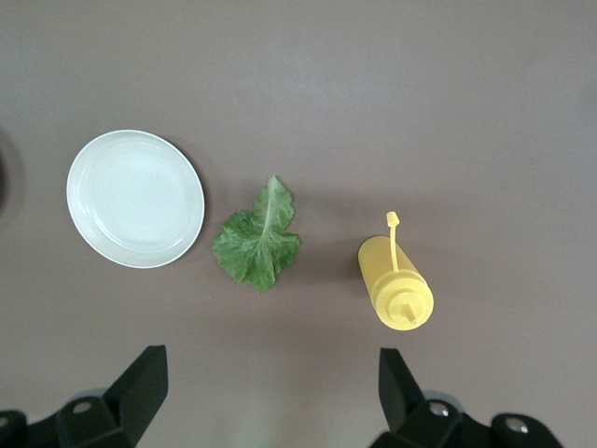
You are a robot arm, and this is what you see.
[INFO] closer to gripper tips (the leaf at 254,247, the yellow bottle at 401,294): The yellow bottle
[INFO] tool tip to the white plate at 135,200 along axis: 37.6 cm
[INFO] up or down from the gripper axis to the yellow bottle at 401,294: Down
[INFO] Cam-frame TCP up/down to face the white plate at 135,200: Up
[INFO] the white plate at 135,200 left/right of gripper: Left
